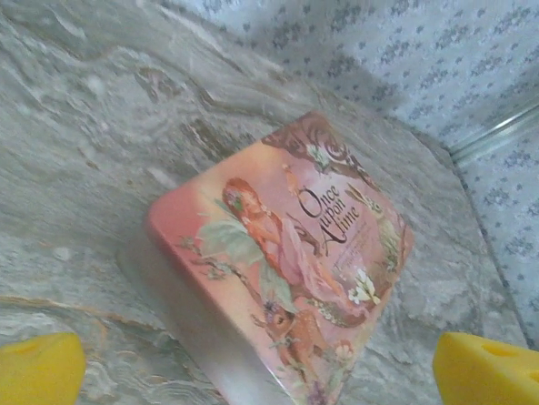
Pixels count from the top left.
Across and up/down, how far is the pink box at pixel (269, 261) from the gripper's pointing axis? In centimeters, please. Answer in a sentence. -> The in-plane displacement from the gripper axis to the pink box at pixel (269, 261) amounts to 0.9 centimeters to the right and 6.5 centimeters down.
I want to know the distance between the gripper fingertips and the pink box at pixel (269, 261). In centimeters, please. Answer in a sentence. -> The pink box at pixel (269, 261) is located 16.2 centimeters from the end effector's fingertips.
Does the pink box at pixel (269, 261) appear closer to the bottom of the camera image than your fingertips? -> No.
